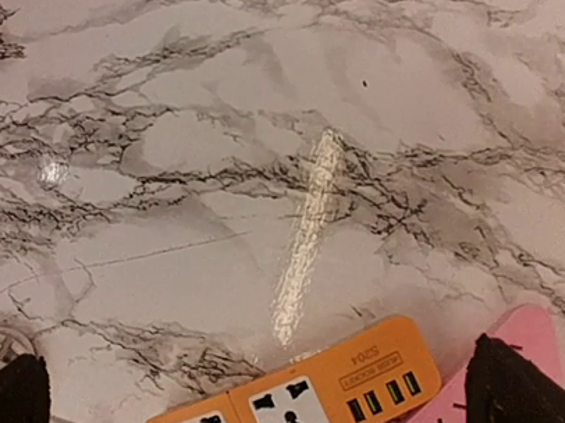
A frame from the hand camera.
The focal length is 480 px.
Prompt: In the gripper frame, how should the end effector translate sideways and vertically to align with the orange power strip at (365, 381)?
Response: It's 5.9cm to the right and 11.6cm down in the gripper's frame.

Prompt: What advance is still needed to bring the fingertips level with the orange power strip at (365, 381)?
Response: 8.1cm ahead.

